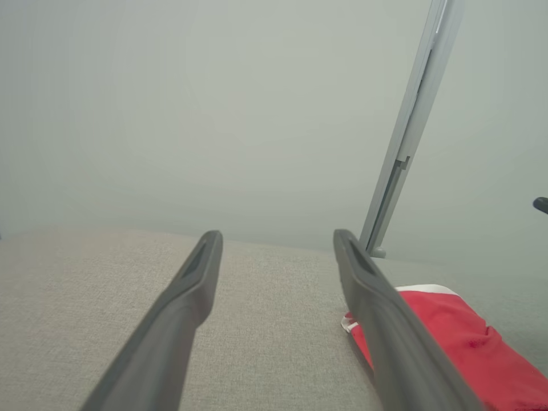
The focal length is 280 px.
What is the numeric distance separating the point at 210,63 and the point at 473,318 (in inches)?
23.65

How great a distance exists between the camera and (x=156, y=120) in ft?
2.00

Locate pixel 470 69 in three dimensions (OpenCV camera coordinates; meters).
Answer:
(0.440, -0.304, 0.604)

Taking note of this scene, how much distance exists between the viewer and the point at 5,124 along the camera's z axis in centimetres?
59.1

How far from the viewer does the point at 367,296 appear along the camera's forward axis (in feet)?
0.24

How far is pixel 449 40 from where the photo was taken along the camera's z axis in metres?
0.58

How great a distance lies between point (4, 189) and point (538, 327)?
3.375ft

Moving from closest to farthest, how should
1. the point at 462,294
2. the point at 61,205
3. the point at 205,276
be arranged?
1. the point at 205,276
2. the point at 462,294
3. the point at 61,205

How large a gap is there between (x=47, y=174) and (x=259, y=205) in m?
0.49

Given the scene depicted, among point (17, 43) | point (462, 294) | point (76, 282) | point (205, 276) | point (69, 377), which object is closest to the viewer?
point (205, 276)

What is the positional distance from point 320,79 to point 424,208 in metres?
0.42

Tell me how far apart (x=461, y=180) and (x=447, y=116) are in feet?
0.56

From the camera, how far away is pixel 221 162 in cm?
65.3

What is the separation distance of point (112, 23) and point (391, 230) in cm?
78.8

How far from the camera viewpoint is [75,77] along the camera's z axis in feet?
1.86

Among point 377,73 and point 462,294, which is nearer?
point 462,294

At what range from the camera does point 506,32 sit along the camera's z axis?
573 mm

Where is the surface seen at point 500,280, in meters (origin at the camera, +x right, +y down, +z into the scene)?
(0.377, 0.126, 0.456)

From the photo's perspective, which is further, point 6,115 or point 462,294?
point 6,115

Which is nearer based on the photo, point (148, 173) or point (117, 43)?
point (117, 43)

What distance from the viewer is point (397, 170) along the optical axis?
0.69 meters

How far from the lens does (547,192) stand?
0.70 m

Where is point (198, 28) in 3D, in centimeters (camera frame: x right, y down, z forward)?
(-14.8, -34.8, 54.7)
